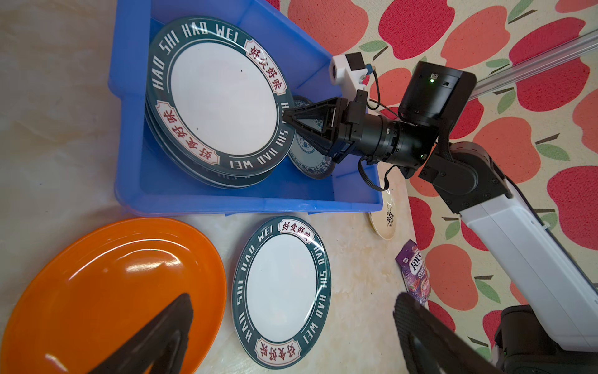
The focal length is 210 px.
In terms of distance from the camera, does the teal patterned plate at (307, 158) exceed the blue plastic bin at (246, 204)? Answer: Yes.
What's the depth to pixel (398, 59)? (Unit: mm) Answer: 552 mm.
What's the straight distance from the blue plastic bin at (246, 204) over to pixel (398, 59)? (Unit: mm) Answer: 584 mm.
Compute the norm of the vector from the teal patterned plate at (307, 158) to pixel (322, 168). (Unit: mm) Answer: 37 mm.
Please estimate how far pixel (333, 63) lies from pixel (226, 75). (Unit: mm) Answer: 155 mm.
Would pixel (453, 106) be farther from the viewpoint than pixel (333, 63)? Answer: No.
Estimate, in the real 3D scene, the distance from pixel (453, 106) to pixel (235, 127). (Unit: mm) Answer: 262 mm.
